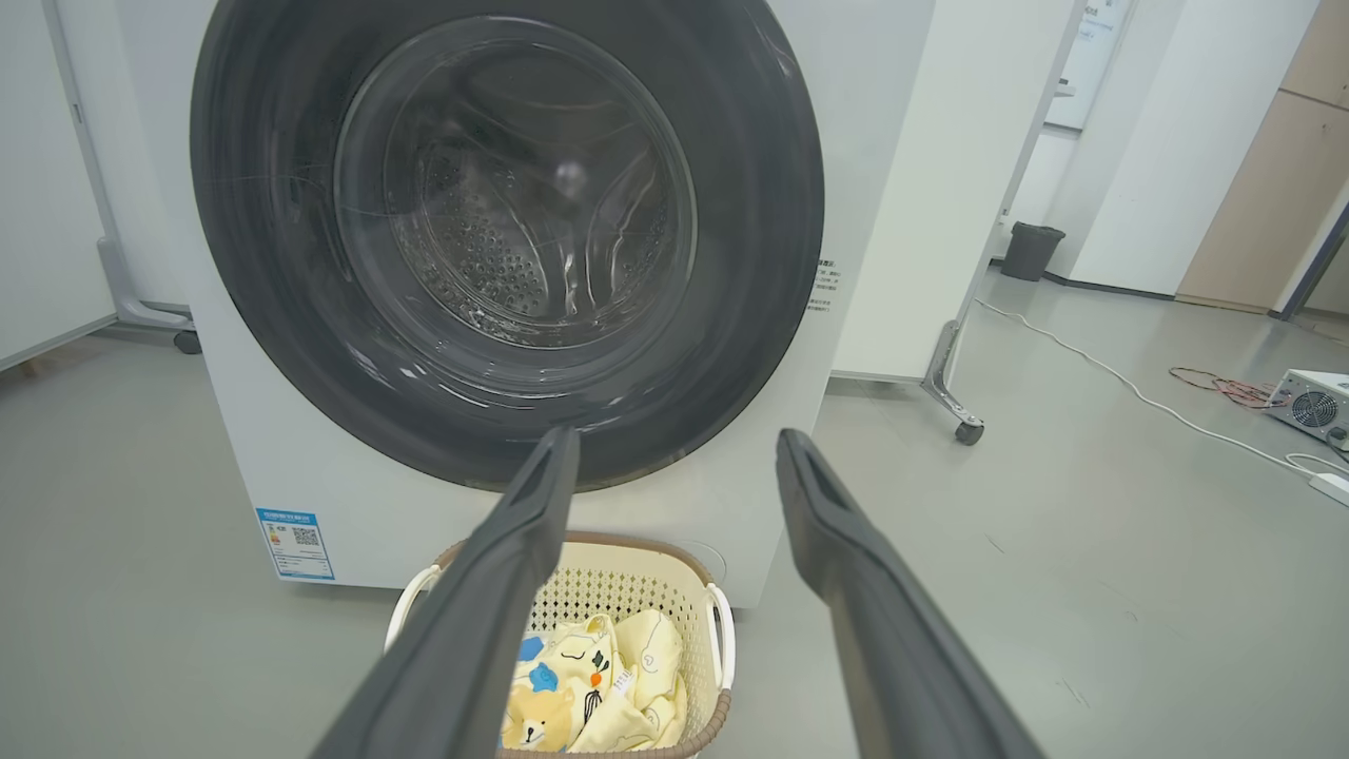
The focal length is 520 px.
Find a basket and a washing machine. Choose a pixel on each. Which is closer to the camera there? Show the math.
Basket: pixel (625, 576), depth ≈ 58.7 cm
Washing machine: pixel (522, 201), depth ≈ 46.0 cm
Compare the depths: 46.0 < 58.7
Answer: washing machine
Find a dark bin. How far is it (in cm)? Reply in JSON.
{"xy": [1033, 246], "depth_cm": 306.4}
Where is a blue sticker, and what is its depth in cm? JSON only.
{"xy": [541, 678], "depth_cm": 47.8}
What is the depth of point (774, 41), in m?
0.333
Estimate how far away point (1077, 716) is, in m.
0.603
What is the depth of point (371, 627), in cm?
58.5
